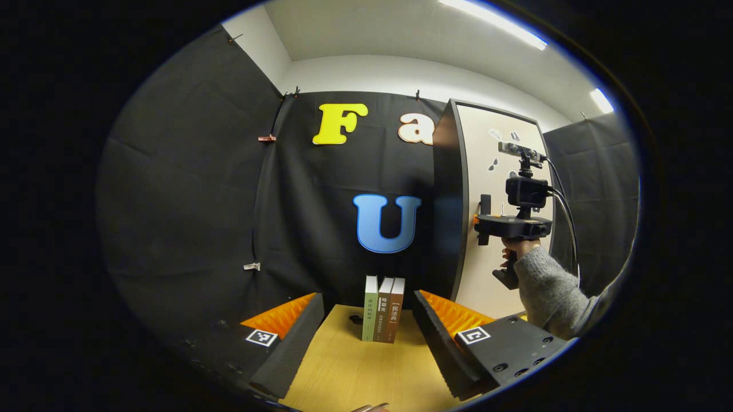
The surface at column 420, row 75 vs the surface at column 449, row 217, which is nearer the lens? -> surface at column 449, row 217
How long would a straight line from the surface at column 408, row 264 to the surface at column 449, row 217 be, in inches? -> 17.5
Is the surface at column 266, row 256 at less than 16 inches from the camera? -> Nope
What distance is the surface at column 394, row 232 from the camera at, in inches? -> 34.2
